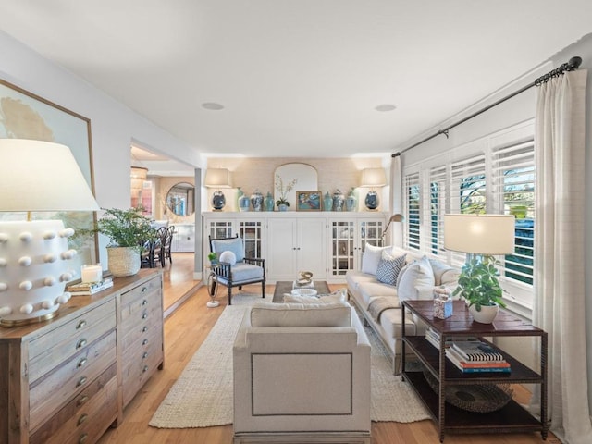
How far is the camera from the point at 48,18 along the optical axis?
66.9 inches

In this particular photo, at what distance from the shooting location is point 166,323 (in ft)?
12.8

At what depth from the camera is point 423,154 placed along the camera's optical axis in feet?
14.0

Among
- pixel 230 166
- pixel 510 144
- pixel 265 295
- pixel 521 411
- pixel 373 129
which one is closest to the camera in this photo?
pixel 521 411

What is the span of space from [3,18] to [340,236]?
500 cm

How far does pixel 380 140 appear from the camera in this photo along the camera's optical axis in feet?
15.1

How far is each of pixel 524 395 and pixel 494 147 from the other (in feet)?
6.93

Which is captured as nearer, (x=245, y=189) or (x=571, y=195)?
(x=571, y=195)

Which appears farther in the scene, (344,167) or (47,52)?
(344,167)

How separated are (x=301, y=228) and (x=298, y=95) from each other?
315 centimetres

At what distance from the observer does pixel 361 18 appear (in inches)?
66.9

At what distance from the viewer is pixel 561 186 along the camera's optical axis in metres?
1.95

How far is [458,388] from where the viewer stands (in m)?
2.26

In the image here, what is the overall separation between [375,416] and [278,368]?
2.87ft

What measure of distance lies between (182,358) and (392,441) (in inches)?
80.0

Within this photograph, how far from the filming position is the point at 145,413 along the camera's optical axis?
2.17m

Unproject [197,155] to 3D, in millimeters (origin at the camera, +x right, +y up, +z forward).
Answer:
(-1821, 1223, 5551)

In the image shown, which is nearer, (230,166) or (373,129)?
(373,129)

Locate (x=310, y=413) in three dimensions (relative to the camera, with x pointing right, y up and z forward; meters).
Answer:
(0.09, -1.16, 1.82)

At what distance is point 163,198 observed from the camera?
970 cm

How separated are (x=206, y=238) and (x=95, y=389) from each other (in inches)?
158

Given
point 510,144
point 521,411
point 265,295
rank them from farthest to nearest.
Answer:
point 265,295, point 510,144, point 521,411

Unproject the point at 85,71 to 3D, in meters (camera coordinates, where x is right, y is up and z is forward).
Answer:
(-1.67, 1.19, 2.38)
